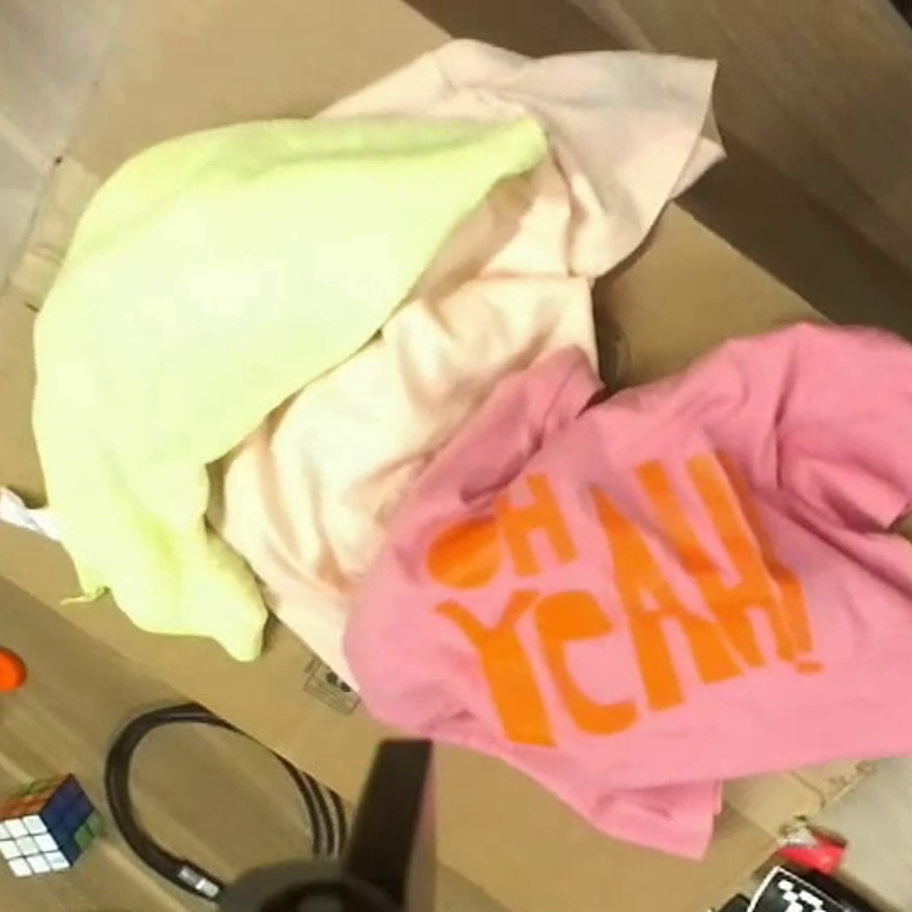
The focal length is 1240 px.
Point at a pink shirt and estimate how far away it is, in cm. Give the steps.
Location: (655, 620)
Endpoints: (348, 661), (910, 546)
Apparent span = sqrt((910 - 348)^2 + (661 - 546)^2) = 574 px
Physical span: about 23.3 cm
Distance = focal length * physical span / apparent span = 1240 * 23.3 / 574 = 50.3 cm
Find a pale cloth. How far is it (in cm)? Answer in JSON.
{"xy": [317, 476], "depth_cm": 51.2}
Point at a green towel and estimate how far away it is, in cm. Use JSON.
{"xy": [264, 230], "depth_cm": 48.6}
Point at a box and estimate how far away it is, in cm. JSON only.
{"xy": [753, 264], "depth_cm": 50.2}
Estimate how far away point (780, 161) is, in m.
0.726
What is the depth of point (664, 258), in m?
0.507
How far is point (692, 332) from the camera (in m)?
0.520
